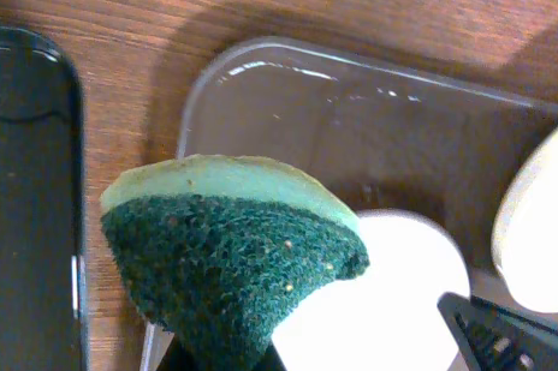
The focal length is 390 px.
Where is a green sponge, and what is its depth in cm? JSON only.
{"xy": [231, 234], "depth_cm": 7.4}
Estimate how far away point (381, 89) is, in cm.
23.8
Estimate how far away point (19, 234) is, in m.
0.21
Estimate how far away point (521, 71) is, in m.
0.26
